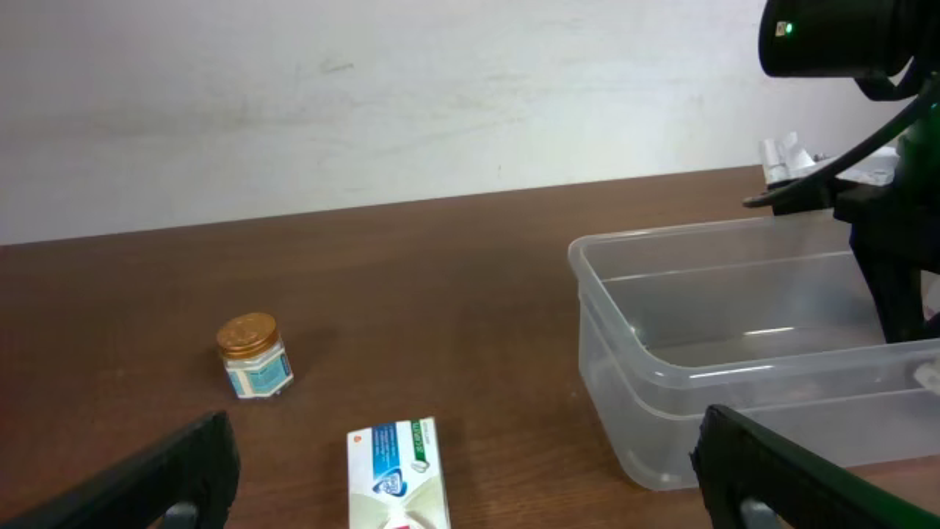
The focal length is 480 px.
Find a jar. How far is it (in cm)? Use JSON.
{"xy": [253, 353], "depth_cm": 31.7}
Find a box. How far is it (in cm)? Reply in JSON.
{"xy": [397, 476], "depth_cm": 24.9}
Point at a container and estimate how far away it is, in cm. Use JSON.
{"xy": [729, 318], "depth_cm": 34.4}
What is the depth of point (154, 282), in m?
0.483
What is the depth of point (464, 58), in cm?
56.1
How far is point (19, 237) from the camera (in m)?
0.582
